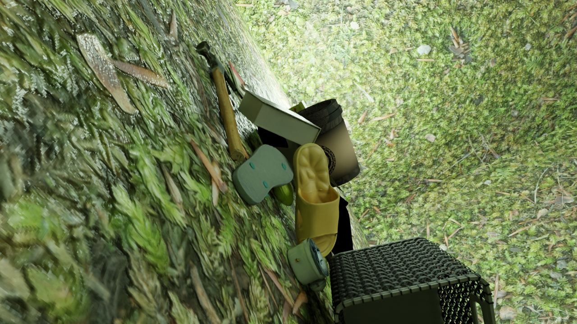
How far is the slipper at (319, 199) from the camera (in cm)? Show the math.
Edges: (318, 145), (322, 255)
Real size across the view: about 24.7 cm
Size in pixels = sqrt((322 - 318)^2 + (255 - 145)^2) = 110 px
Focal length: about 410 px
Distance = focal length * real size / size in pixels = 410 * 24.7 / 110 = 92.1 cm
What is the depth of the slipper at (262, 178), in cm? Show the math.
Edges: (237, 191), (286, 159)
Real size across the view: about 11.9 cm
Size in pixels = sqrt((286 - 237)^2 + (191 - 159)^2) = 59 px
Distance = focal length * real size / size in pixels = 410 * 11.9 / 59 = 82.7 cm
